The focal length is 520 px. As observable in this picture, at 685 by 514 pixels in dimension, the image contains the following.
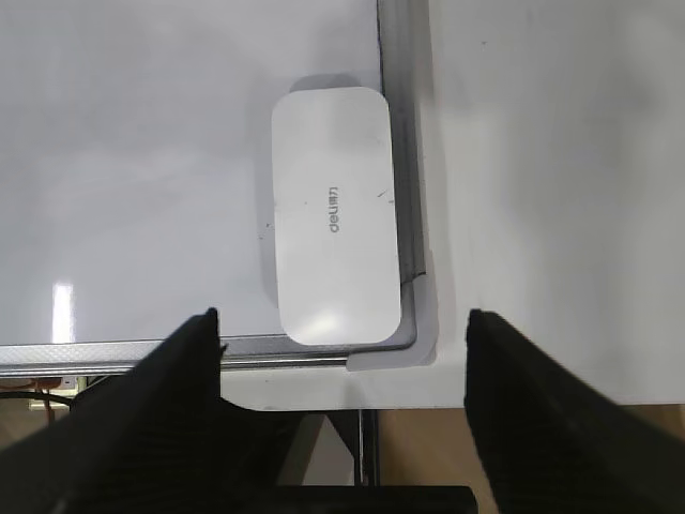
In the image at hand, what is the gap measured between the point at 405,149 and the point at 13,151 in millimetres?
237

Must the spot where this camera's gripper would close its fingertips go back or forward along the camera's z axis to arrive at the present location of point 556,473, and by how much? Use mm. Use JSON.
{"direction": "back", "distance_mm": 44}

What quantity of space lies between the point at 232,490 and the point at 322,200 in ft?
0.576

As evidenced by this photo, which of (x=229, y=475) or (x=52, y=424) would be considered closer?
(x=52, y=424)

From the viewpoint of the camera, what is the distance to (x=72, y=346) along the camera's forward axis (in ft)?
1.018

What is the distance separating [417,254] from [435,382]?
2.89 inches

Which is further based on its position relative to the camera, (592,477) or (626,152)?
(626,152)

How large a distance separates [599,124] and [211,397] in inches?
10.68

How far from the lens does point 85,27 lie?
1.062 ft

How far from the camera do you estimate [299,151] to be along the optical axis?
0.277 metres

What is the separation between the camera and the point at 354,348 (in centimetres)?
29.6

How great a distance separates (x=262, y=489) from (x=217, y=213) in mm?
164

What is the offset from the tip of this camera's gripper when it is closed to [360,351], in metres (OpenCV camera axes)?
(0.010, 0.039, 0.175)

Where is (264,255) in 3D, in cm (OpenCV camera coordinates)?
(-4.7, 1.0, 30.6)

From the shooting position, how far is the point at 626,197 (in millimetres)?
296

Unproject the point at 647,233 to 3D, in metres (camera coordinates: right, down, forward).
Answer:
(0.168, -0.002, 0.294)

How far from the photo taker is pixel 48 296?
1.036 feet

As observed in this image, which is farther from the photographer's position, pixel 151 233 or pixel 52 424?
pixel 151 233

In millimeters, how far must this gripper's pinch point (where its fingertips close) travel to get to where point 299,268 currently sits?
149

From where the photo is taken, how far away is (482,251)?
30.0 centimetres

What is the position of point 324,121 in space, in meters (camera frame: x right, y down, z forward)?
(-0.011, -0.062, 0.281)

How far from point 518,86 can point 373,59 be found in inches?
3.36

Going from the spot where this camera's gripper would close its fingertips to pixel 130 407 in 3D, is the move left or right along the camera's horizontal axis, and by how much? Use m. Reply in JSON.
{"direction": "left", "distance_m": 0.031}

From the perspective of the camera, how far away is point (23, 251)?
31.9cm

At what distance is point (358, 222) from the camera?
0.267 meters
